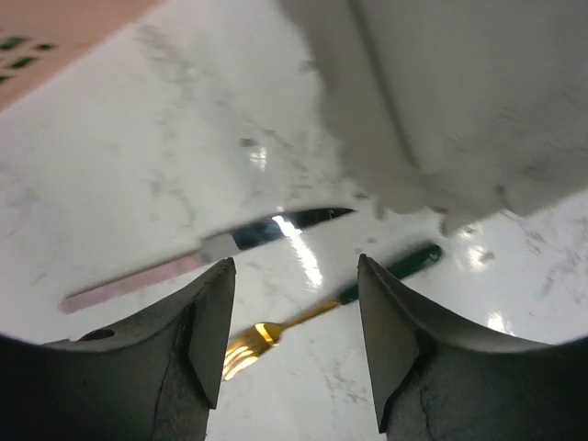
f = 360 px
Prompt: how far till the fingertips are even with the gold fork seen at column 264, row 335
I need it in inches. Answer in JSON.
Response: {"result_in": 1.2}

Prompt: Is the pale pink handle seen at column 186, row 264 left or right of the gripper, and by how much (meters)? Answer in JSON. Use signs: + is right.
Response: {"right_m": -0.080}

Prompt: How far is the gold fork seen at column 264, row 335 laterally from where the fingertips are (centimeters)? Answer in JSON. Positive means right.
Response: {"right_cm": -2.6}

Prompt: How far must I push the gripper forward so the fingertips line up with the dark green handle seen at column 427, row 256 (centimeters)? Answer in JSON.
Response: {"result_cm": 6.3}

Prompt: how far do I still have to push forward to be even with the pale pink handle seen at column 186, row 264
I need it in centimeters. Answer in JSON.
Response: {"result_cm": 6.3}

